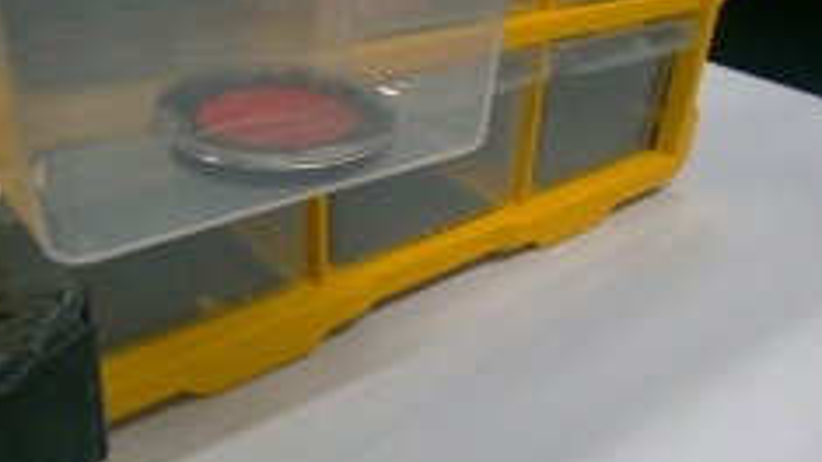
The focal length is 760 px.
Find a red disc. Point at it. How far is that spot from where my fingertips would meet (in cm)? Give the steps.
Where the fingertips would meet: pixel (470, 313), depth ~ 11.4 cm
Red disc: pixel (260, 117), depth ~ 16.1 cm
Forward = object depth - fingertip depth = 16.1 - 11.4 = 4.7 cm
Right of the fingertips ~ -4.0 cm
Down from the fingertips ~ -3.8 cm
Distance = sqrt(forward**2 + right**2 + down**2) = sqrt(4.7**2 + (-4.0)**2 + (-3.8)**2) = 7.2 cm
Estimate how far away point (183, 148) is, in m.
0.152
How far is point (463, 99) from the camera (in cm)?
19.5
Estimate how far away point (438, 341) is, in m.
0.328
